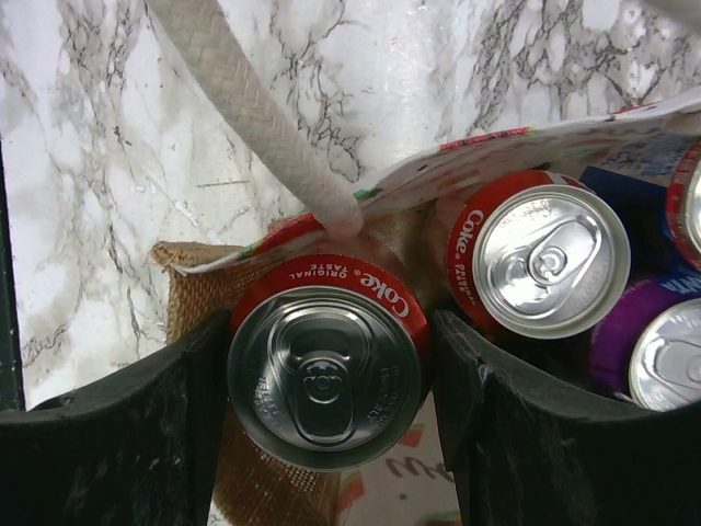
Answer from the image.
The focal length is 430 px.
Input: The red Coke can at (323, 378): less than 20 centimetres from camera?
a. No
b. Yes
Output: b
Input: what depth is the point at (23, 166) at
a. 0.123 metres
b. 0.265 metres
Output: b
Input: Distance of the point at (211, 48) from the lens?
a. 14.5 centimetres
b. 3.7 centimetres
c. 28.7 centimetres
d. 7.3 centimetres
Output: d
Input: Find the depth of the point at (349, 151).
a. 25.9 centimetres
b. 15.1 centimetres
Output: a
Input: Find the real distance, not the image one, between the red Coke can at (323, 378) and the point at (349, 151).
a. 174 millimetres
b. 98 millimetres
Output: a
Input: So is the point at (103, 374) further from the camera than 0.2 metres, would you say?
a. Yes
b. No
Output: a
